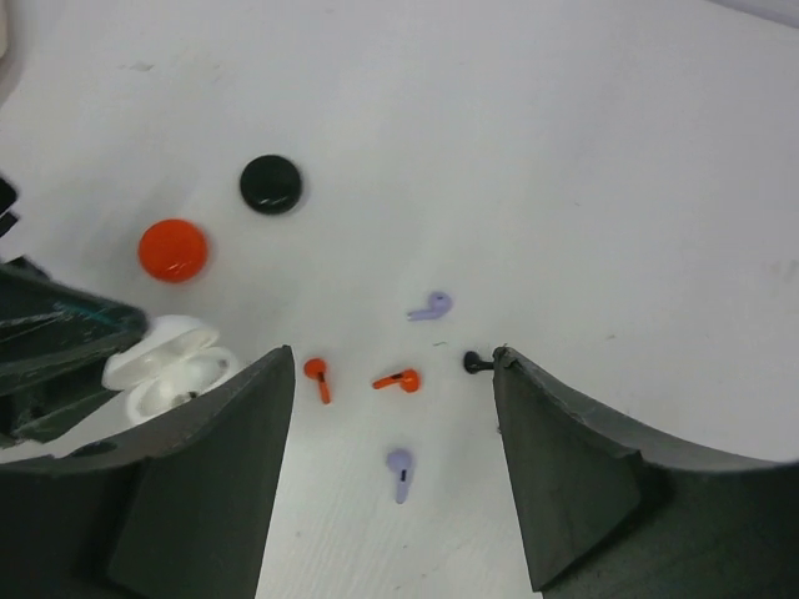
Which one is closer to the lens, the lilac earbud at pixel (440, 302) or the white charging case at pixel (176, 365), in this image?
Answer: The white charging case is nearer.
Can you estimate how wide the red disc at pixel (172, 248) actually is, in cm?
Answer: 4.8cm or so.
Edge to edge, how wide is the black disc at pixel (270, 184), in cm?
Answer: About 4.7cm across.
depth of the black disc at pixel (270, 184)
I need it in cm.
Answer: It's 36.9cm away.
